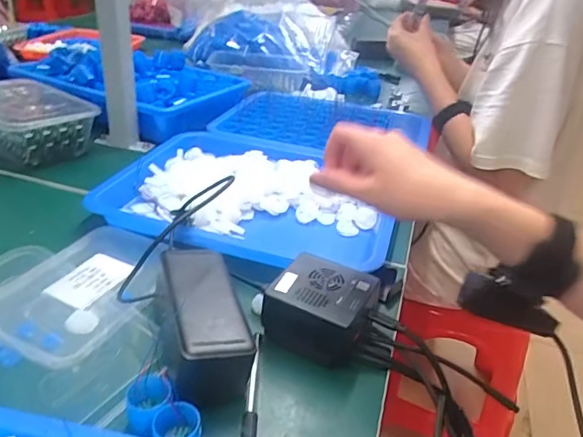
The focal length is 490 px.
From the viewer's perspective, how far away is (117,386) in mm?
346

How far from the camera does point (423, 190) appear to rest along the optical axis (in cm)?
35.6

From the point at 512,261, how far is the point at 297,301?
0.162 metres

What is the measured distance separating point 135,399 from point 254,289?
5.64 inches

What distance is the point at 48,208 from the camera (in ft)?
1.993

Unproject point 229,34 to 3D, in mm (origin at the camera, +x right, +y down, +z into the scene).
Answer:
(-136, -405, 1067)

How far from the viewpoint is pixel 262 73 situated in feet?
3.316

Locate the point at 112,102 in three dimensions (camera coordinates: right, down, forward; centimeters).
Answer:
(-26.3, -17.1, 71.2)

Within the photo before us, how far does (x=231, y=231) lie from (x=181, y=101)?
30.7cm

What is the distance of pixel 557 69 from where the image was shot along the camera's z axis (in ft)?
2.179

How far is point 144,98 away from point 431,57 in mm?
480

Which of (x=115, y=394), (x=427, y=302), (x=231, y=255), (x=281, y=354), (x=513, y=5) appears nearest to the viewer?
(x=115, y=394)

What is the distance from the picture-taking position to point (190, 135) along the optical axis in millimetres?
700

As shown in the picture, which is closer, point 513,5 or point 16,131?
point 16,131

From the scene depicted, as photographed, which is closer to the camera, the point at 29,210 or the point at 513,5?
the point at 29,210

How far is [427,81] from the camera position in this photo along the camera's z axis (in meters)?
0.888

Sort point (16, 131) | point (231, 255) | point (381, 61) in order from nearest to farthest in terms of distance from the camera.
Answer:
point (231, 255), point (16, 131), point (381, 61)

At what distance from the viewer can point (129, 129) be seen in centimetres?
73.3

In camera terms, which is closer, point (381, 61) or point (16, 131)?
point (16, 131)

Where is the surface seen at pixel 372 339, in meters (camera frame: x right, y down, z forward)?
(0.067, 0.101, 0.409)

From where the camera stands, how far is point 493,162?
70.5 cm

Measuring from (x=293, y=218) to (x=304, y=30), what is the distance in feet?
2.134

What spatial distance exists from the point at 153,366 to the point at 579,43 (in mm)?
671
